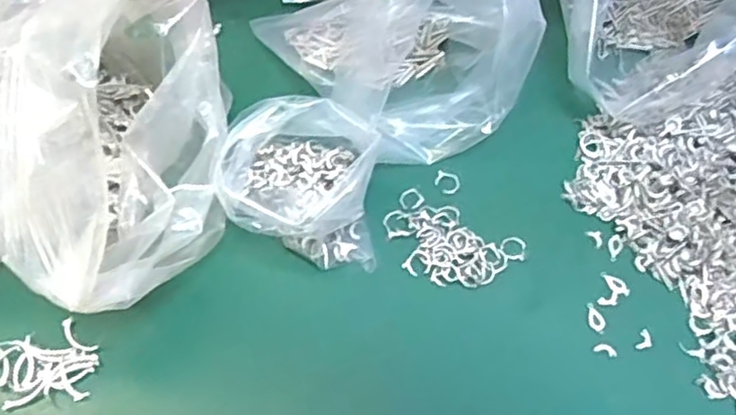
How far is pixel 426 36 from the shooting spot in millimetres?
569

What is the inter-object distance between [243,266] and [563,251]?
0.220 meters

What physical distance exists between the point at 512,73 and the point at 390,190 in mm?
120

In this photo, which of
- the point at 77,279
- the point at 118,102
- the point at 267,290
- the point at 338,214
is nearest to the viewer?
the point at 77,279

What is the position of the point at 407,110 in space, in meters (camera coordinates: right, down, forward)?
(0.031, -0.075, 0.529)

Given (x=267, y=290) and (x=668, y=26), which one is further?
(x=668, y=26)

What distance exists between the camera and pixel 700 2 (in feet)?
1.936

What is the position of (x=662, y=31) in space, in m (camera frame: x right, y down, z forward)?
(0.251, -0.149, 0.578)

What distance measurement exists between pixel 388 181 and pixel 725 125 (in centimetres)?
25.2

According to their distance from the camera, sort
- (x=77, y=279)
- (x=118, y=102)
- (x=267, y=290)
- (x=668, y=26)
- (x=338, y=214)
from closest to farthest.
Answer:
(x=77, y=279) → (x=338, y=214) → (x=267, y=290) → (x=118, y=102) → (x=668, y=26)

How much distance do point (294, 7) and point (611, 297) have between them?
351mm

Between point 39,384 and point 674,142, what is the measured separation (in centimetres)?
46.1

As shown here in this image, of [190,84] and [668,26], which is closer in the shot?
[190,84]

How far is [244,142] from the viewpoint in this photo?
43.9 centimetres

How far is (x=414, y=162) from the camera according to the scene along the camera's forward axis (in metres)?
0.506

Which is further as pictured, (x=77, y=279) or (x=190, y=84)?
(x=190, y=84)

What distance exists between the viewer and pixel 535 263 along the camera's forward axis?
46.2 cm

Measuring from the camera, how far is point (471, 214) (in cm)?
48.7

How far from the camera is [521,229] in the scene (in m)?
0.481

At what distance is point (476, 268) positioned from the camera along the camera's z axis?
45.7 centimetres

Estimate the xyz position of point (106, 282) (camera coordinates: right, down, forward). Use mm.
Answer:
(-145, 42, 377)

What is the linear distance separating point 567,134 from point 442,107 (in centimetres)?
9.8

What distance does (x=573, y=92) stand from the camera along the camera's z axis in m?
0.541
